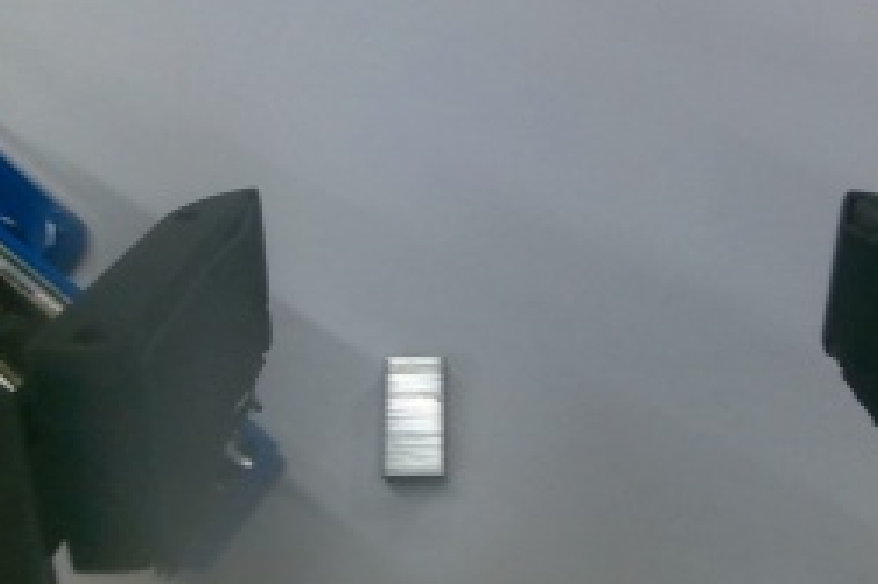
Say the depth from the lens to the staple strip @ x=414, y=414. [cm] It's 15.8 centimetres away.
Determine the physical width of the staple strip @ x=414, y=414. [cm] About 1.2 centimetres, judging by the image.
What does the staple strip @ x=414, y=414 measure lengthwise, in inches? I'd guess 0.9 inches.
